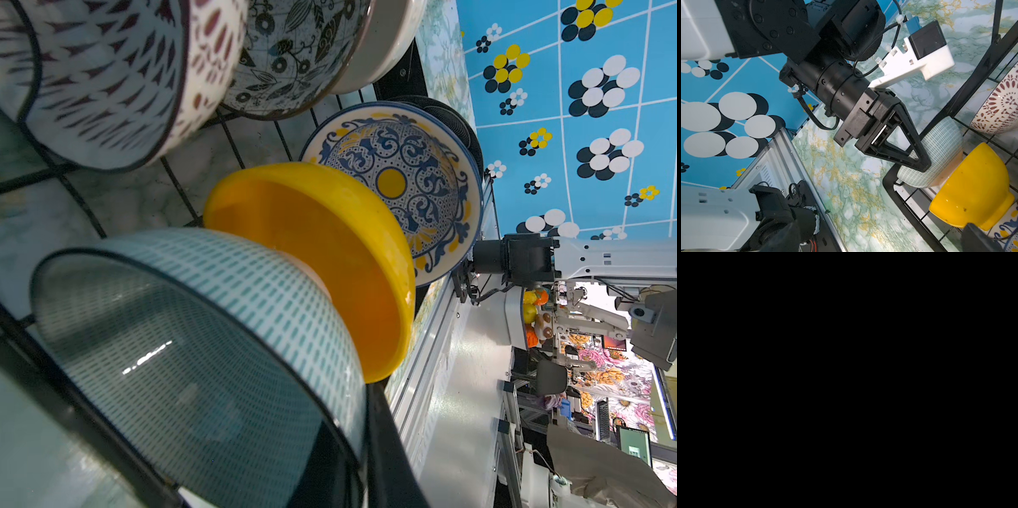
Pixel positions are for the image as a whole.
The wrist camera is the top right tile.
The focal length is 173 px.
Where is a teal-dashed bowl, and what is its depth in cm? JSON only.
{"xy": [935, 146], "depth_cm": 21.9}
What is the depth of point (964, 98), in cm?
28.8
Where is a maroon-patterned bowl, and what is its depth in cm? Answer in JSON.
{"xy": [1013, 96], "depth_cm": 20.0}
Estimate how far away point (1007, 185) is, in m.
0.198
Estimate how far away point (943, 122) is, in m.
0.230
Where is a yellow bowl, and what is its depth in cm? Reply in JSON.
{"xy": [972, 186], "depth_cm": 18.8}
